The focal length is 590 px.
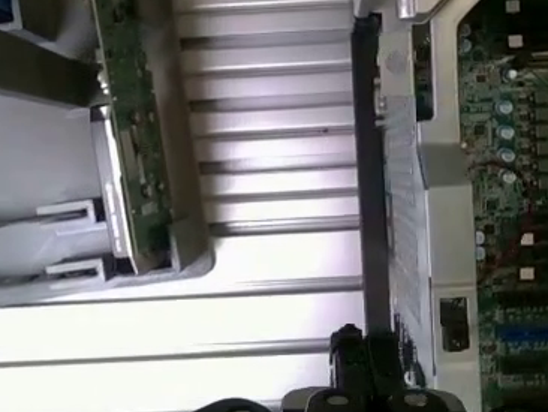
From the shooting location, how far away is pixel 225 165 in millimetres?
378

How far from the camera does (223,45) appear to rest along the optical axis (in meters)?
0.374

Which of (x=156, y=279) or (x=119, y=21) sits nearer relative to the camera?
(x=119, y=21)

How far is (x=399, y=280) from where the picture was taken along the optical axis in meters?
0.304

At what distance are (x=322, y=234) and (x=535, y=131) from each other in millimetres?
144

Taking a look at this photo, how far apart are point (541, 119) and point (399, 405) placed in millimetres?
280

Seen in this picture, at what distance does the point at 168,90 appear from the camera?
36.9 centimetres

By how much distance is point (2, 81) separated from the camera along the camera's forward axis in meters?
0.276

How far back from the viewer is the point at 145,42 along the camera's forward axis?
35.8 cm

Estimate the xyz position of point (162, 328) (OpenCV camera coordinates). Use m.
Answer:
(-0.071, 0.079, 0.388)

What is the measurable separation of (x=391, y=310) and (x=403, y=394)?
25.0 centimetres

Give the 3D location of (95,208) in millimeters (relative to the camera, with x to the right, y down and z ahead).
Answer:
(-106, 2, 361)

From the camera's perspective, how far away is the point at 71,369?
0.396 meters

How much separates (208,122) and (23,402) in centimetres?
22.0

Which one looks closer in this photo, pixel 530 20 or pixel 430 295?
pixel 430 295

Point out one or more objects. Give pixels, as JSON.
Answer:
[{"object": "holder", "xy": [6, 105]}]

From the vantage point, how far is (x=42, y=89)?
320 mm

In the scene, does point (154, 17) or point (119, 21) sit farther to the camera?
point (154, 17)
